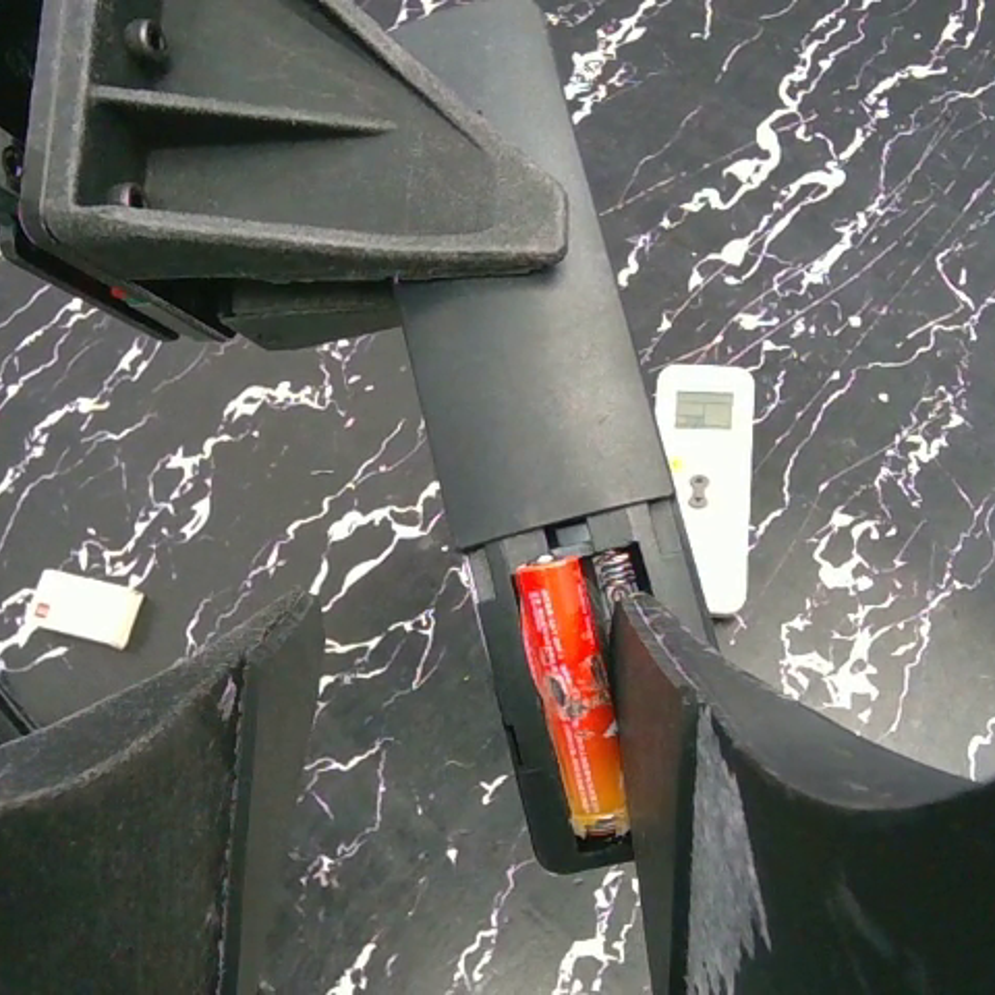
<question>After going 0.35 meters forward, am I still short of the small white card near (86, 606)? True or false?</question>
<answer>False.</answer>
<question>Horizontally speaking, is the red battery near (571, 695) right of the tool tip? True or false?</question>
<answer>True.</answer>
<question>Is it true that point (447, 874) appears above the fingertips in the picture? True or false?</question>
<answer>False.</answer>
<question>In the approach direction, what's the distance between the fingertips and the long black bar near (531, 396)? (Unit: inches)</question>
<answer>~1.0 inches.</answer>
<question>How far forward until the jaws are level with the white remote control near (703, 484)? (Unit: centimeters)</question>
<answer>~20.8 centimeters.</answer>
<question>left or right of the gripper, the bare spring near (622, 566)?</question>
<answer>Right.</answer>
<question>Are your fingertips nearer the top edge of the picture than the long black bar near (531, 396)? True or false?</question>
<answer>False.</answer>
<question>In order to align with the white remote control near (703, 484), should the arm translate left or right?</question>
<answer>Right.</answer>
